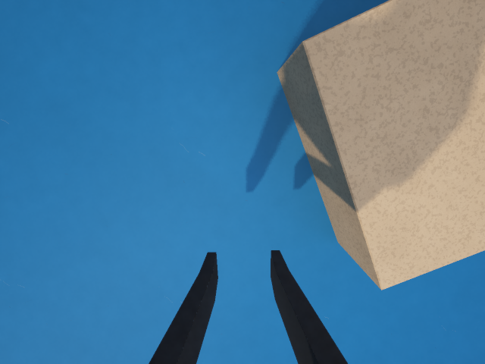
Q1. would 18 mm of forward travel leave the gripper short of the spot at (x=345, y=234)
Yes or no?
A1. Yes.

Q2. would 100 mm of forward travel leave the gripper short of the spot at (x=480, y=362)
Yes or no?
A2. No.

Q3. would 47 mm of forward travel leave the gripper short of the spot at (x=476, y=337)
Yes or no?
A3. Yes.

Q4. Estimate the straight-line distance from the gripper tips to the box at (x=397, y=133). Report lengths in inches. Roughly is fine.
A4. 5 in.

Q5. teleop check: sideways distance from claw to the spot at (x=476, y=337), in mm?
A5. 280 mm right.

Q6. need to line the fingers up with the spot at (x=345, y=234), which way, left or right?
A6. Right.

